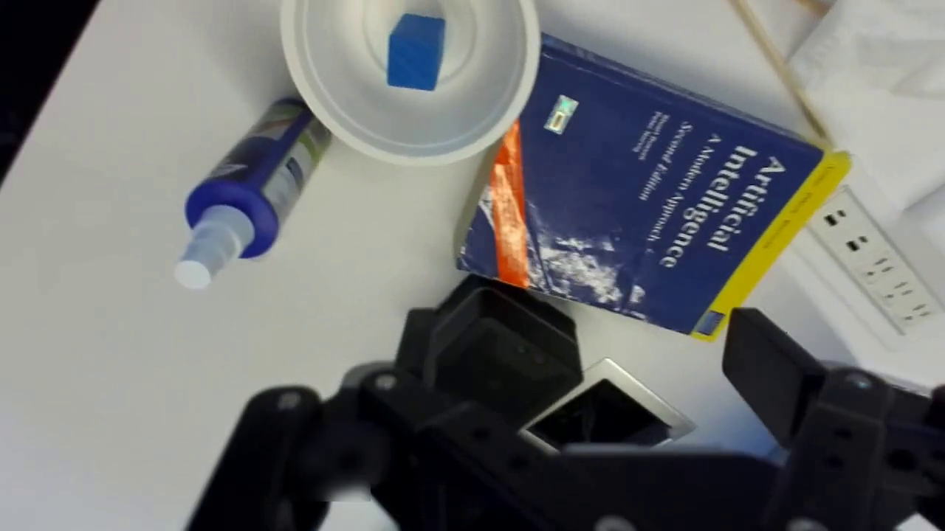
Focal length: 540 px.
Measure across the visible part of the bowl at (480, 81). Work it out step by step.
Real size ≈ 15.4 cm
Edges: (294, 82), (533, 82)
Size in pixels = 533 - 294 = 239 px
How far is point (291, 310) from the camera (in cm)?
53.5
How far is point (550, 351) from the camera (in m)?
0.470
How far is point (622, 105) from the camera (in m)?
0.373
